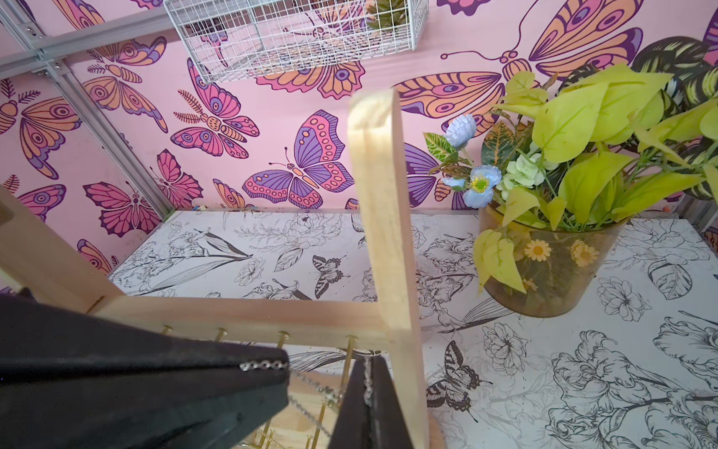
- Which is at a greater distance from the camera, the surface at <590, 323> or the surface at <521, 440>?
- the surface at <590, 323>
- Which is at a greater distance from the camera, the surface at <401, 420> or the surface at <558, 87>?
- the surface at <558, 87>
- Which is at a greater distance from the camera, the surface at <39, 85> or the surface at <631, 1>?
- the surface at <39, 85>
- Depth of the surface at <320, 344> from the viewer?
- 15.9cm
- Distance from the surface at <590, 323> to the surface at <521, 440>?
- 17.5cm
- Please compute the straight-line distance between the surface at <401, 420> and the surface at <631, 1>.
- 52.6cm
